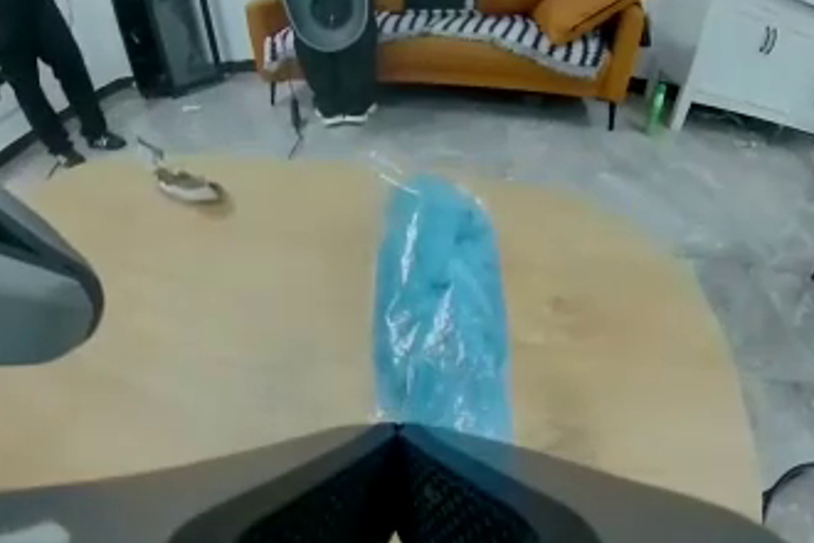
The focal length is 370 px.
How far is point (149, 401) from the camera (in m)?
0.24
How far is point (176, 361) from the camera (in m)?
0.27
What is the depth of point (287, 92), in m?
1.96
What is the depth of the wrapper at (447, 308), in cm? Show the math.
Physical size ~ 4.6 cm
Opposite edges: (376, 312), (504, 306)
Size in the image = sqrt((504 - 376)**2 + (312 - 306)**2) = 128 px
Depth = focal length * physical size / size in the image = 370 * 4.6 / 128 = 13.3 cm
